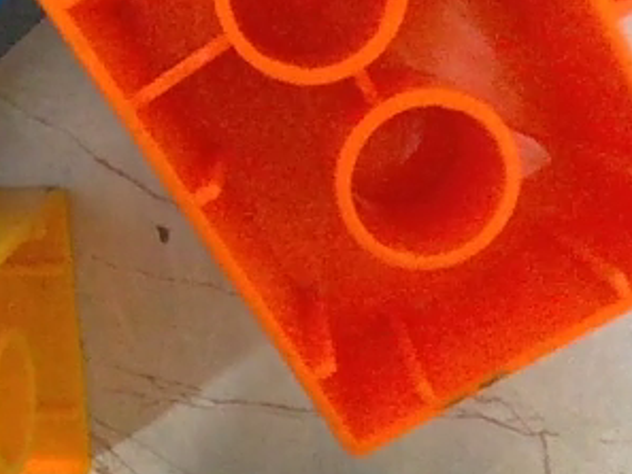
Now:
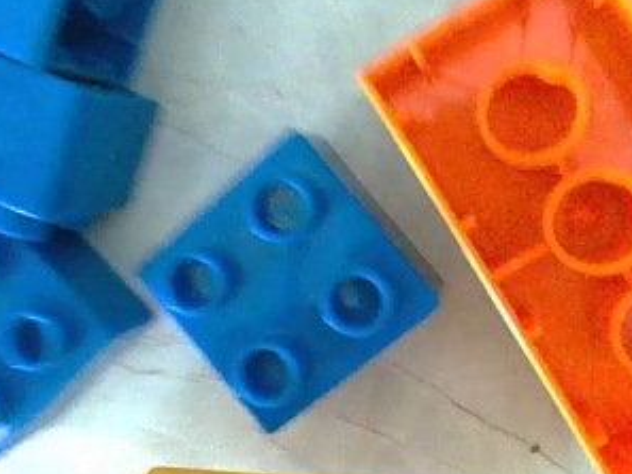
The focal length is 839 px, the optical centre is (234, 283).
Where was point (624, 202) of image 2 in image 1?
moved
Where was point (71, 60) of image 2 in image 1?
out of view
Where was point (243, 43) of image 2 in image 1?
out of view
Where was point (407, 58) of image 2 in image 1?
out of view
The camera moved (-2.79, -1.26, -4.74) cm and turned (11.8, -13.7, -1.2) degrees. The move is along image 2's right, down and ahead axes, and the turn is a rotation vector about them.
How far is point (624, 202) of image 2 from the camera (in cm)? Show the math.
Same point in image 1: it moved, so can't triangulate
Depth ≈ 10.2 cm
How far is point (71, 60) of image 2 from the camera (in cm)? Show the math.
Same point in image 1: out of view, so can't triangulate
Depth ≈ 11.8 cm
